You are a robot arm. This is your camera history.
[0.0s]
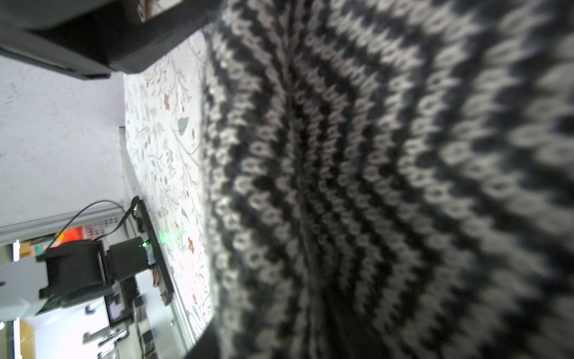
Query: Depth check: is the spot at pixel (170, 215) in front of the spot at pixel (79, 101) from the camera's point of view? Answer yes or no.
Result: yes
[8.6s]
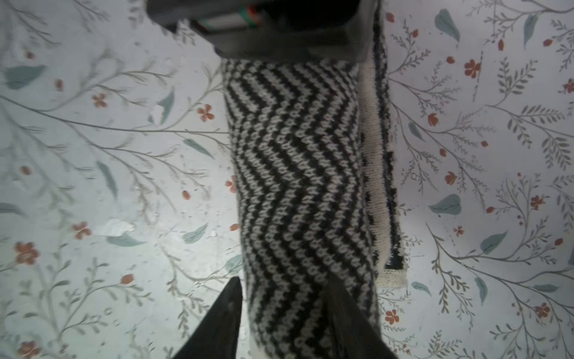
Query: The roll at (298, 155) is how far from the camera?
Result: I'd say 11.1 cm.
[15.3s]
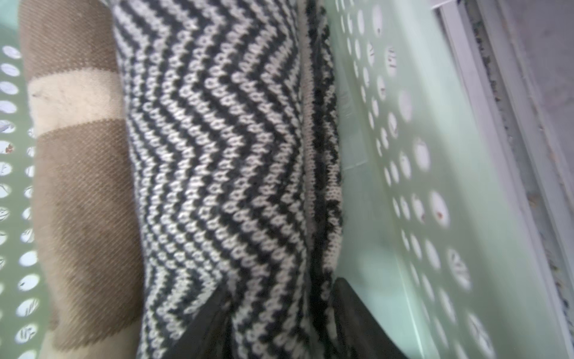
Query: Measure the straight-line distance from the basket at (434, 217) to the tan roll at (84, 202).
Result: Estimated: 16.9 cm.
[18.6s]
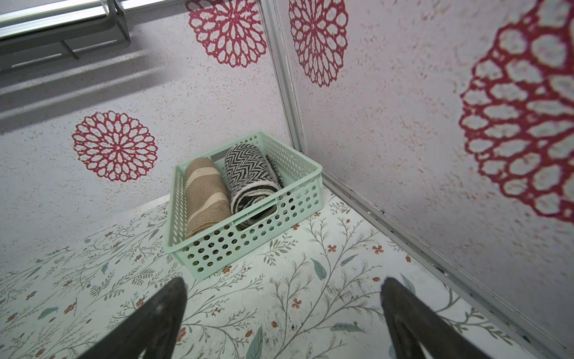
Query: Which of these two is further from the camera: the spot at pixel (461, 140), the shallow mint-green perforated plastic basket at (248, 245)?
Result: The shallow mint-green perforated plastic basket at (248, 245), I'd say.
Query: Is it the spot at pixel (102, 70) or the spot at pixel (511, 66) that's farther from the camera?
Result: That's the spot at pixel (102, 70).
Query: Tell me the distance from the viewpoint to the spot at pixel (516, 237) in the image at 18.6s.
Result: 20.0 cm, roughly.
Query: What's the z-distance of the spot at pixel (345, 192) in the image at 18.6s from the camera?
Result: The spot at pixel (345, 192) in the image at 18.6s sits about 47.1 cm away.
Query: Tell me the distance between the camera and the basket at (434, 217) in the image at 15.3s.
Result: Estimated at 6.2 cm.
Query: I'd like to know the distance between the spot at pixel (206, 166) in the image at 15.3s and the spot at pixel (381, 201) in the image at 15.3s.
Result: About 10.0 cm, straight-line.
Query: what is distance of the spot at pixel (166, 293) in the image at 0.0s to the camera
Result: Its depth is about 34.3 cm.
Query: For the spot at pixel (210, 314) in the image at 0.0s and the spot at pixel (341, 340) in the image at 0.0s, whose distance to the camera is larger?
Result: The spot at pixel (210, 314) in the image at 0.0s, it's more distant.
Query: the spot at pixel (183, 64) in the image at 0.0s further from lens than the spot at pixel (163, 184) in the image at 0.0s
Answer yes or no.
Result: no
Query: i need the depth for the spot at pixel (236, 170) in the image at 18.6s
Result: That's 43.1 cm.
